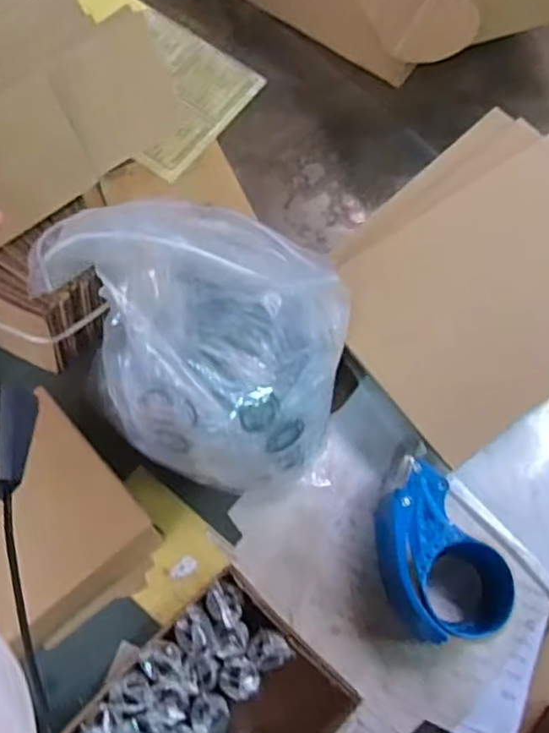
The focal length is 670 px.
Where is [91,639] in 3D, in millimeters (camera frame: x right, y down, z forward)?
(-159, 237, 555)

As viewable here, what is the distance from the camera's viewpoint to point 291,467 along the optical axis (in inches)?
22.82

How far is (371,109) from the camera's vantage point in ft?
2.614

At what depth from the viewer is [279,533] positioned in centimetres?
59.3

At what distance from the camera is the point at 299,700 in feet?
1.779

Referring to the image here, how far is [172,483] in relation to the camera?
0.591m

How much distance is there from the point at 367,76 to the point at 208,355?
0.470m

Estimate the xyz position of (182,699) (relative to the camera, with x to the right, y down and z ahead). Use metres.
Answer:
(-0.068, 0.244, 0.465)

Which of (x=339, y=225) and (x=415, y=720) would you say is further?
(x=339, y=225)

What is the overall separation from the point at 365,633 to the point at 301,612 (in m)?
0.059

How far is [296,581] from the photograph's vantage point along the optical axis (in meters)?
0.571

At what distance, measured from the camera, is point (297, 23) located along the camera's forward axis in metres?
0.814

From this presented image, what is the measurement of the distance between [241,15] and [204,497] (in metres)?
0.574

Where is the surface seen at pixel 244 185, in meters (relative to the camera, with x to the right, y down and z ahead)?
(-0.033, -0.189, 0.733)

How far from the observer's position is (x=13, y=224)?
571 mm

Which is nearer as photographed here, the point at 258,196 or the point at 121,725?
the point at 121,725

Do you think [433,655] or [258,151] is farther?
[258,151]

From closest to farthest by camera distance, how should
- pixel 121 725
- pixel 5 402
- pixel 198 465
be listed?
pixel 5 402 → pixel 121 725 → pixel 198 465

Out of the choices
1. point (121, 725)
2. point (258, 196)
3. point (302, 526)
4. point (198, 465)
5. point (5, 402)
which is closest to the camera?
point (5, 402)

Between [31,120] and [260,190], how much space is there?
25.8 cm

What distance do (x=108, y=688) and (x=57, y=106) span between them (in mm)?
449

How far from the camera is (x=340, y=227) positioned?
73.3 cm

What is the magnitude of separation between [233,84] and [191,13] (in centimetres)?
11.2
